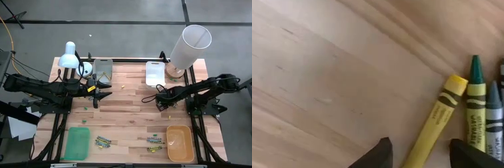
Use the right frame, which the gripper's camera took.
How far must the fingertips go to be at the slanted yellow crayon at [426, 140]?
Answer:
The fingertips are 0.005m from the slanted yellow crayon at [426, 140].
